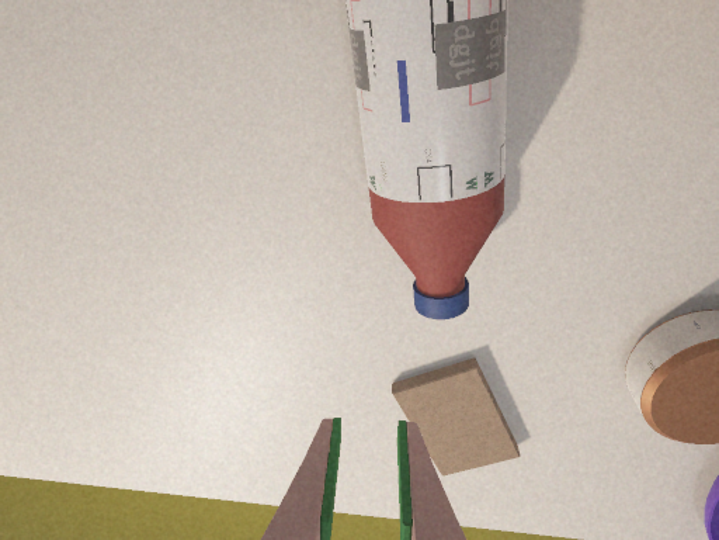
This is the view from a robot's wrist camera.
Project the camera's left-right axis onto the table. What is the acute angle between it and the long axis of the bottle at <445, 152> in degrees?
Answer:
83 degrees
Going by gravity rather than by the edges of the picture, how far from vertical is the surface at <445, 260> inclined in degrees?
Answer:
62 degrees
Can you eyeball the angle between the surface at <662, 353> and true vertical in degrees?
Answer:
1 degree
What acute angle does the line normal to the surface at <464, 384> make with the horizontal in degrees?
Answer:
90 degrees
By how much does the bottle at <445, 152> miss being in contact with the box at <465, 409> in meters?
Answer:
0.069 metres
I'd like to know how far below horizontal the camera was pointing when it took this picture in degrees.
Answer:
59 degrees
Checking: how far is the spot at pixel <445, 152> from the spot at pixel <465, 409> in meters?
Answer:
0.208 metres
